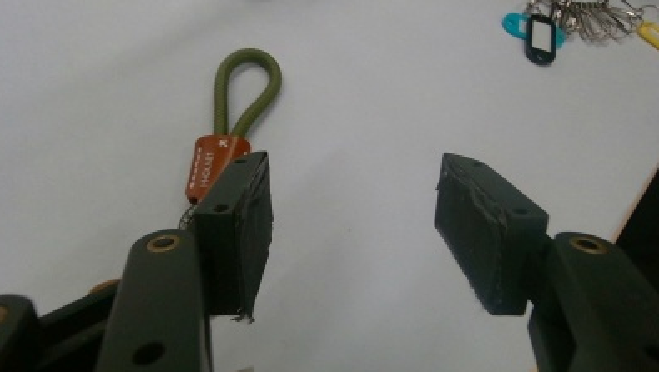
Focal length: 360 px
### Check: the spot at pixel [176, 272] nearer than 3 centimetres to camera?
no

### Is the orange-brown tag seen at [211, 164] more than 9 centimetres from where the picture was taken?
yes

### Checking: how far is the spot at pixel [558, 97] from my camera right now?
24.3 centimetres

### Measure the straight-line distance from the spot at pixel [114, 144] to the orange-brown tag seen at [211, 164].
5.1 centimetres

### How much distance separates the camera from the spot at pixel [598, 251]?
7.1 centimetres

